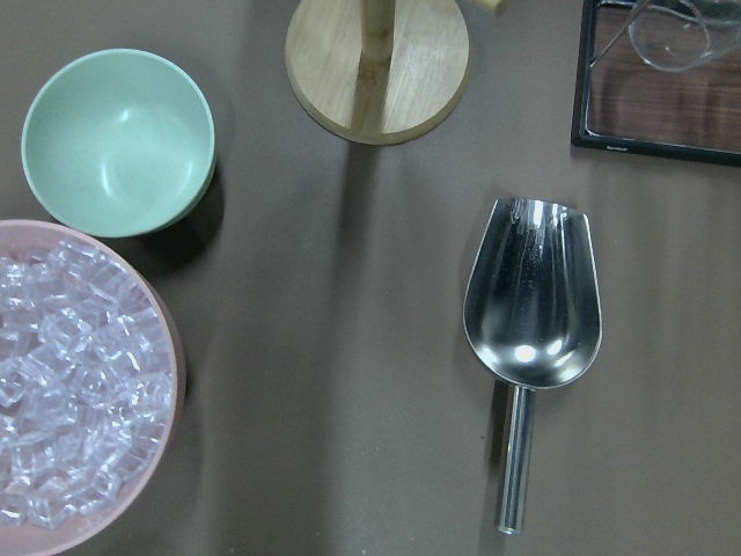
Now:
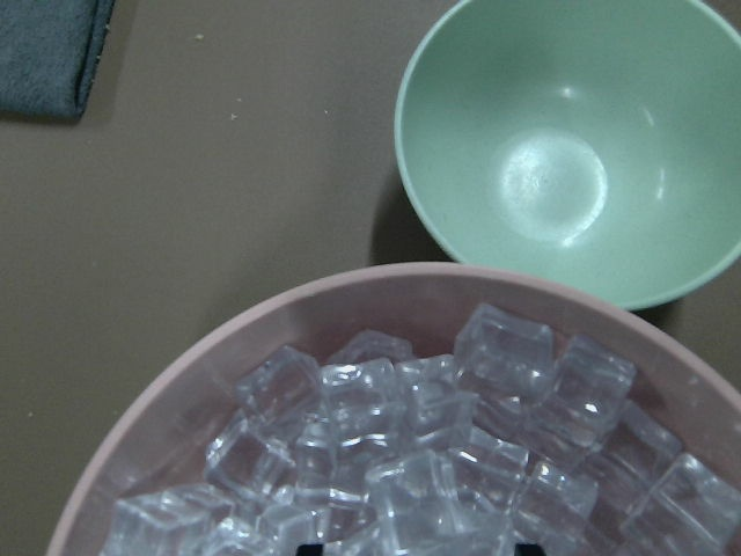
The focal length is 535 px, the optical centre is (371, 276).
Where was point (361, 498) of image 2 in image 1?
out of view
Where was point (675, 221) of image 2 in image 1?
[194, 187]
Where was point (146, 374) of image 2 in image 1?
out of view
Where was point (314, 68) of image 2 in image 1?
[16, 98]
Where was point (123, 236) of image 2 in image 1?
out of view
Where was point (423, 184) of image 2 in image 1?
[47, 174]
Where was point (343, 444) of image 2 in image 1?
out of view
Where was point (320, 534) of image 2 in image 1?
out of view
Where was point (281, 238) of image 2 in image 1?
out of view
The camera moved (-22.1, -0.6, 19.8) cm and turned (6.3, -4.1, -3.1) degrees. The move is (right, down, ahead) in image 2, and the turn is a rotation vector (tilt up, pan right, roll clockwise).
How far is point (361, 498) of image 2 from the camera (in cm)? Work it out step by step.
Same point in image 1: out of view, so can't triangulate
Depth ≈ 15.1 cm
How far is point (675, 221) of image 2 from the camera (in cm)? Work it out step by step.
Same point in image 1: (194, 187)
Lens distortion: small
Without the rotation = (194, 187) rotated by (-6.3, 4.1, 3.1) degrees = (241, 240)
Disparity in x = 241 − 675 = -434 px
Pixels from centre = 241 − 371 = -130 px
Depth = (focal length × move right − pixels from centre × move ahead) / disparity = (535 × (-22.1) − (-130) × 19.8) / (-434) = (-11823.5 − (-2574)) / (-434) = -9249.5 / (-434) = 21.3 cm
